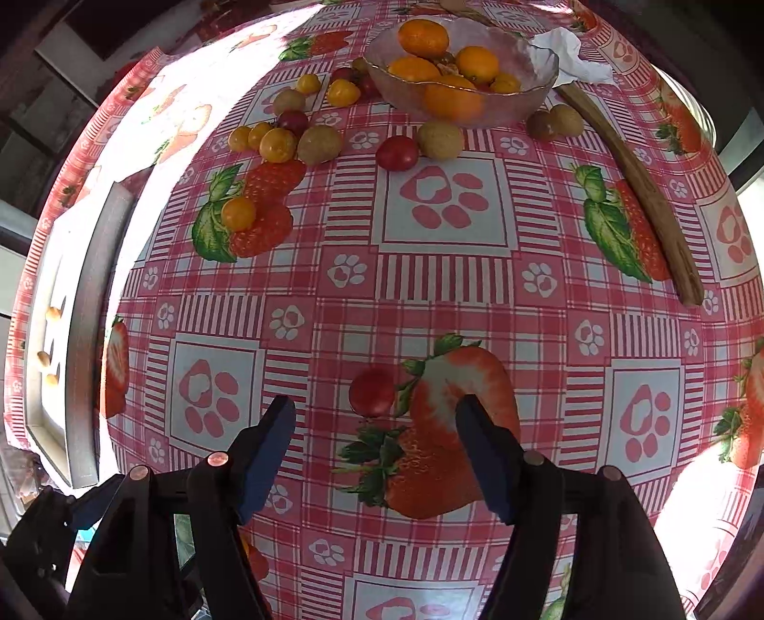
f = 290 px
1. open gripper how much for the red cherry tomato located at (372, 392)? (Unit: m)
Maybe 0.020 m.
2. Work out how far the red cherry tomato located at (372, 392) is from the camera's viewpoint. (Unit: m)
0.122 m, roughly.
